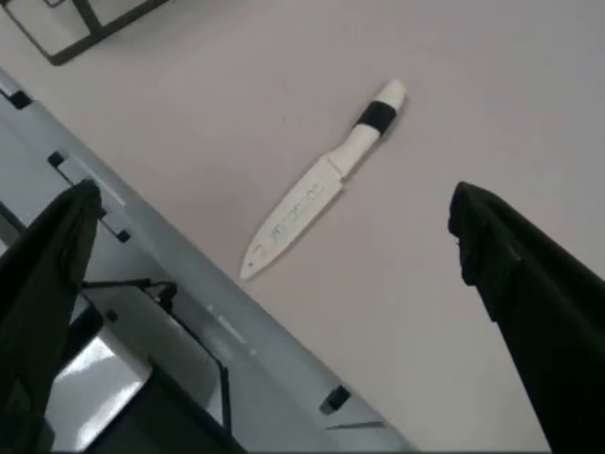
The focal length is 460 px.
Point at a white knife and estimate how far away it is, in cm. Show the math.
Location: (326, 185)
Endpoints: (239, 274), (405, 91)
Apparent size = sqrt((405 - 239)**2 + (274 - 91)**2) = 247 px
Physical size ~ 16.9 cm
Depth = focal length * physical size / apparent size = 460 * 16.9 / 247 = 31.5 cm
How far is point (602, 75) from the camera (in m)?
0.31
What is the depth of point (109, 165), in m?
0.34
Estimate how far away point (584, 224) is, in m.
0.28
